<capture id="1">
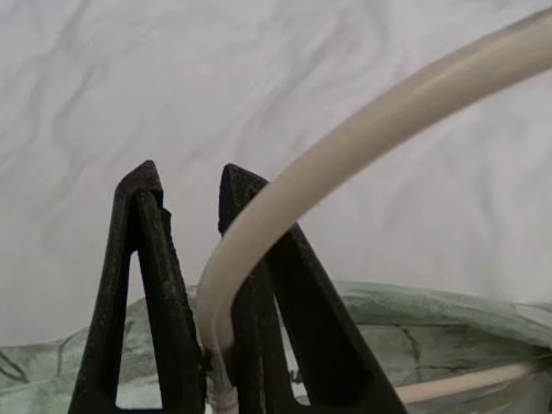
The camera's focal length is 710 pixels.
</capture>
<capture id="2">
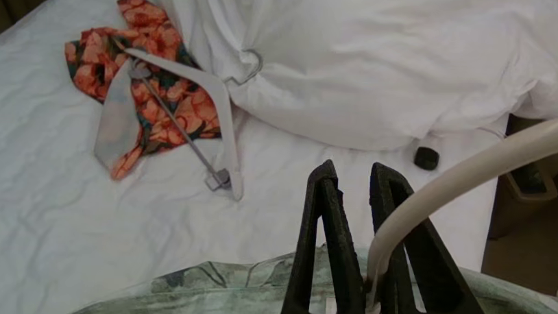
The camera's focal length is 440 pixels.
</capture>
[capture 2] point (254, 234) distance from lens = 855mm
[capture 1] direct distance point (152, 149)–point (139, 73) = 76mm
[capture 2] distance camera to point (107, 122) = 953mm
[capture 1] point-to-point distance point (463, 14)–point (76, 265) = 387mm
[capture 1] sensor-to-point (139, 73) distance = 594mm
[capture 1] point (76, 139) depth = 561mm
